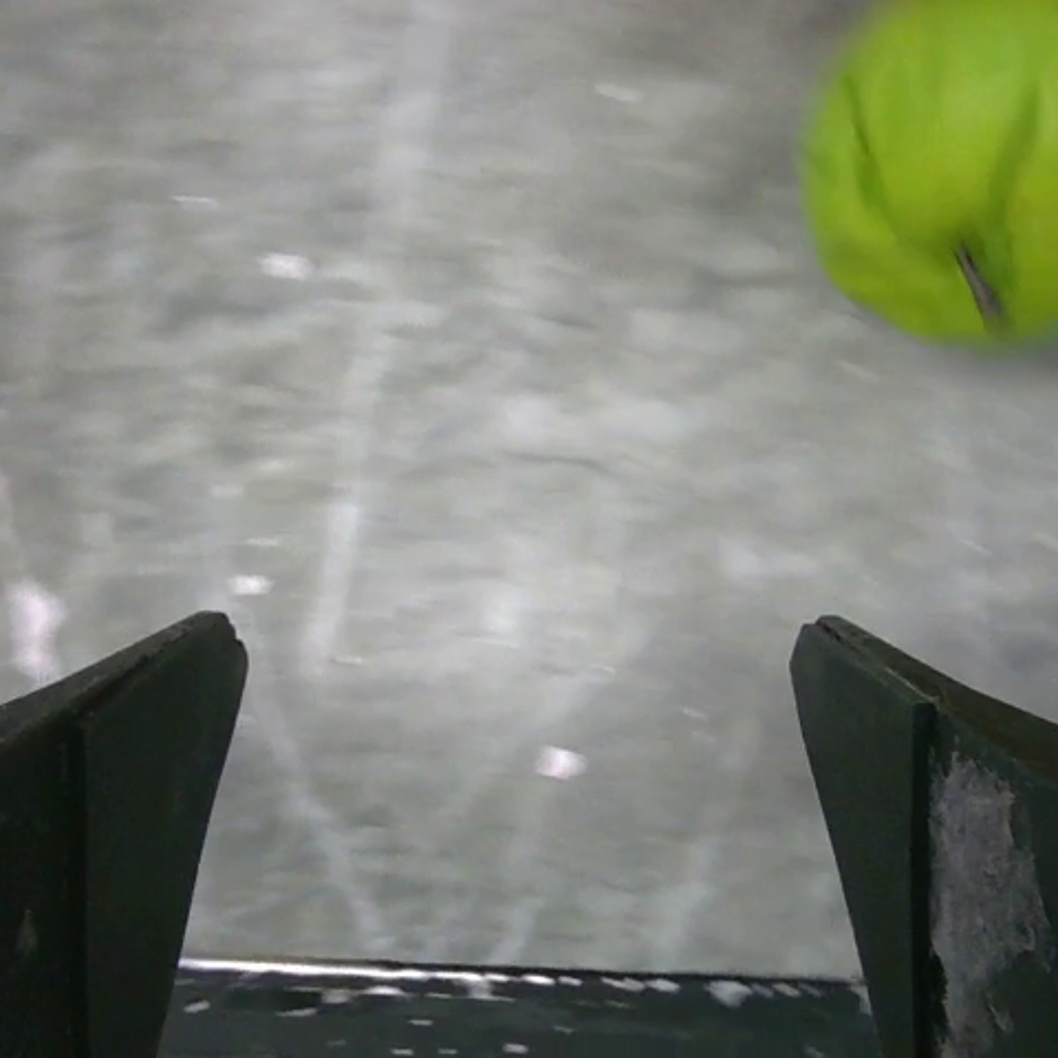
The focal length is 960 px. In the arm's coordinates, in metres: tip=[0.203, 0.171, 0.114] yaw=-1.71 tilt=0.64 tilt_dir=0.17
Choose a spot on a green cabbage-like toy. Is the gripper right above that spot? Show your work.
Green cabbage-like toy: at (1003, 126)
Going straight down, the gripper lands at: (625, 487)
Gap right in the picture ≈ 0.071 m
Gap up in the picture ≈ 0.079 m
Picture right, in the arm's axes = (cos(yaw), sin(yaw)) = (cos(-1.71), sin(-1.71)) = (-0.139, -0.990)
Picture up, in the arm's axes = (-sin(yaw), cos(yaw)) = (0.990, -0.139)
Move = gap right × picture right + gap up × picture up = 0.071 × (-0.139, -0.990) + 0.079 × (0.990, -0.139) = (0.068, -0.081) m
Goal = tip + move = (0.203, 0.171) + (0.068, -0.081) = (0.271, 0.090) m
Length of the move = √(0.068² + (-0.081)²) = 0.106 m
Lined up (within 0.02 m)? 0.106 ≥ 0.02, so no
